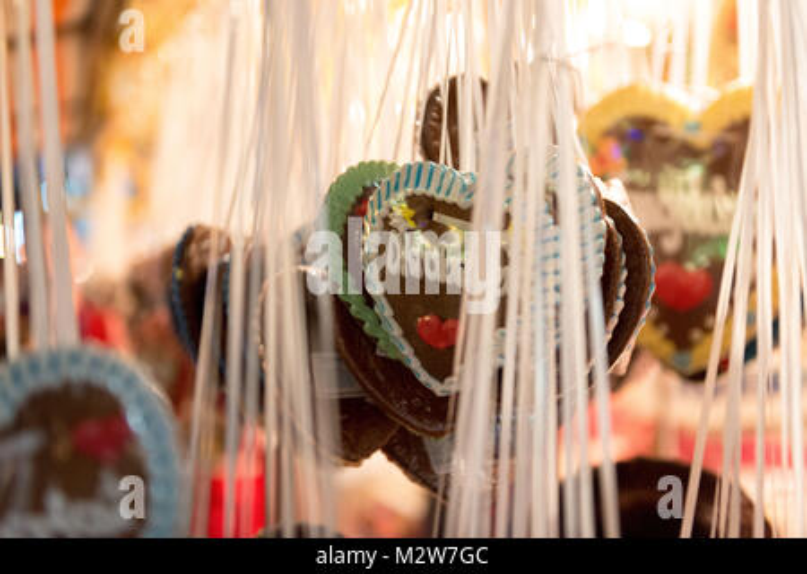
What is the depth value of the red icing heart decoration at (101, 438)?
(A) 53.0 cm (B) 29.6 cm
(A)
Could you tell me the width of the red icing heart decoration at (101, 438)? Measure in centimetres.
2.3 cm.
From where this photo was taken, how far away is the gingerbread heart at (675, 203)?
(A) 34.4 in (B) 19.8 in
(A)
